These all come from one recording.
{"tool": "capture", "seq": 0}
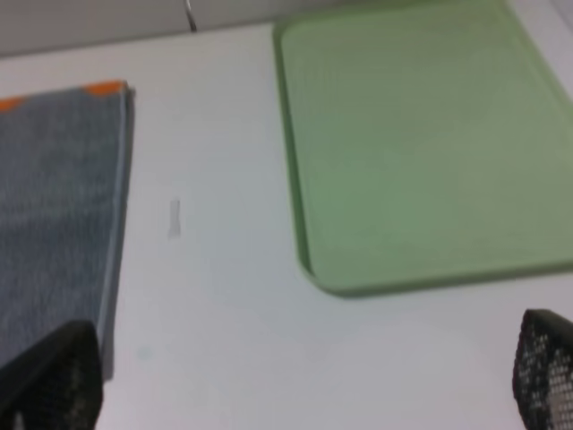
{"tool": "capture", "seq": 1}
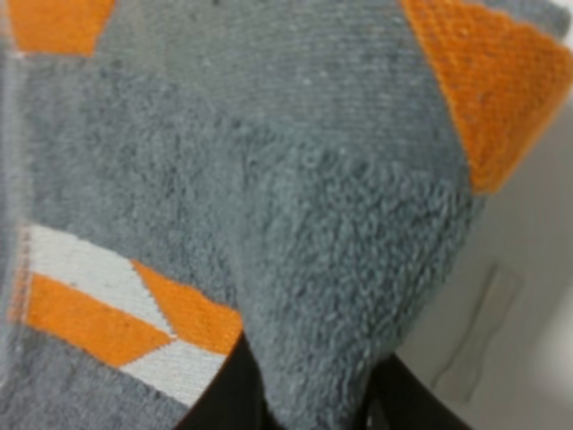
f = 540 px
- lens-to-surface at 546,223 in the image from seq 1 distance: 14.0 cm.
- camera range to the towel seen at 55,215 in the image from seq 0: 47.7 cm.
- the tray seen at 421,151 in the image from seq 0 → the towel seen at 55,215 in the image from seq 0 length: 32.9 cm.
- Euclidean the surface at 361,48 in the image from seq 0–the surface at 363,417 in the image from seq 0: 39.6 cm.
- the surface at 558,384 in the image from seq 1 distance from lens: 14.7 cm.
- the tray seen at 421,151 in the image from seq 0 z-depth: 49.7 cm.
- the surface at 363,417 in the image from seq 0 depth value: 35.9 cm.
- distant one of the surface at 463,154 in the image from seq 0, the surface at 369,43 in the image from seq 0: The surface at 369,43 in the image from seq 0.
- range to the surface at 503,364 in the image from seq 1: 15.0 cm.
